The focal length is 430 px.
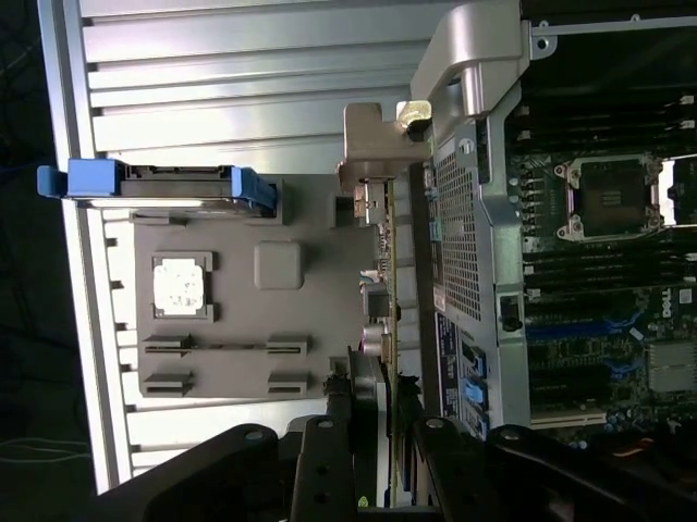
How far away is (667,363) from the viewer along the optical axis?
1.272 feet

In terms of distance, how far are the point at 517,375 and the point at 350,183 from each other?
159mm

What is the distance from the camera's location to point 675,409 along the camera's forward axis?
39.7cm

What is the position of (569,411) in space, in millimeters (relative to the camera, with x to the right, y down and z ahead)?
(204, 134, 391)

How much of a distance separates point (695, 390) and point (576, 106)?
28.7 centimetres

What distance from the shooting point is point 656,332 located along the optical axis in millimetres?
392

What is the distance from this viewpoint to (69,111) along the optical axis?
1.278ft

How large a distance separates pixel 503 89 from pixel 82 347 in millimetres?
415

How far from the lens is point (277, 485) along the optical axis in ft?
0.325

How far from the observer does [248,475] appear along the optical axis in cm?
9.4

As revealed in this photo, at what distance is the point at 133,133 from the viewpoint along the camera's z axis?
391mm

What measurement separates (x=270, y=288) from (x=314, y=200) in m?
0.154

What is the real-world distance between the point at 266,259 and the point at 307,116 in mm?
191

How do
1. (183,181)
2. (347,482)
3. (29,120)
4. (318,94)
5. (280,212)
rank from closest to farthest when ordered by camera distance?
(347,482)
(183,181)
(280,212)
(318,94)
(29,120)

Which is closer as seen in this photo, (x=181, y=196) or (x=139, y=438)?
(x=181, y=196)

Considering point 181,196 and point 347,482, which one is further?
point 181,196

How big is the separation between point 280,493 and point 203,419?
34.6 cm

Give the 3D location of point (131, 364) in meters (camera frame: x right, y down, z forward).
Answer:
(-0.207, 0.095, 0.408)

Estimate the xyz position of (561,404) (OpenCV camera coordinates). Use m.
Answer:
(0.198, 0.127, 0.393)

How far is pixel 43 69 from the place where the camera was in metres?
1.175

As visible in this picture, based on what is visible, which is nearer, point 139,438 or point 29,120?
point 139,438

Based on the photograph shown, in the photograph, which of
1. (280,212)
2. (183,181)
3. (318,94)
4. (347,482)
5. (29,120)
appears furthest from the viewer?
(29,120)

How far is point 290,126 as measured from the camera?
1.286 ft
